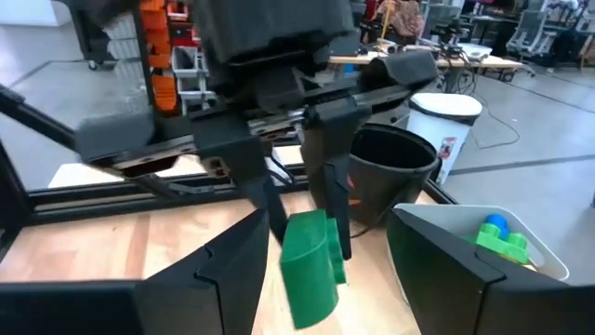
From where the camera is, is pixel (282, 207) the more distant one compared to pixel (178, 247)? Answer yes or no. no
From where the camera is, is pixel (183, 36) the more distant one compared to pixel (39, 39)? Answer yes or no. no
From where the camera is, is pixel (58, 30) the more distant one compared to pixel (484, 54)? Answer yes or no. yes
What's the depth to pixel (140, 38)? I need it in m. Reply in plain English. From the viewpoint of this photo, pixel (140, 38) is 2.15 meters away.
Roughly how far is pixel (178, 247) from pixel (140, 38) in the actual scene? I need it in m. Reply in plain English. Measured in 3D, the distance from pixel (178, 247) to pixel (140, 38) is 2.21 meters.
